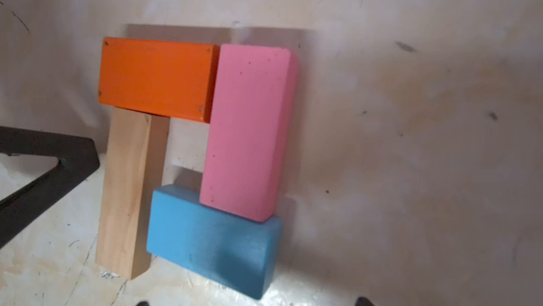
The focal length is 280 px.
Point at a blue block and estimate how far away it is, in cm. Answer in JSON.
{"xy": [224, 246], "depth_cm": 11.3}
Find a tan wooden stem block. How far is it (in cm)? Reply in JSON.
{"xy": [138, 130], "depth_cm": 13.0}
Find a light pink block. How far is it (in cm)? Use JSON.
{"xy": [258, 71], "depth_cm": 10.3}
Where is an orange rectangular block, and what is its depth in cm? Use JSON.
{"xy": [158, 77], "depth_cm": 12.0}
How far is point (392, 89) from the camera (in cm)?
9.9
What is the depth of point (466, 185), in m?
0.093
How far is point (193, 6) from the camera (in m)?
0.129
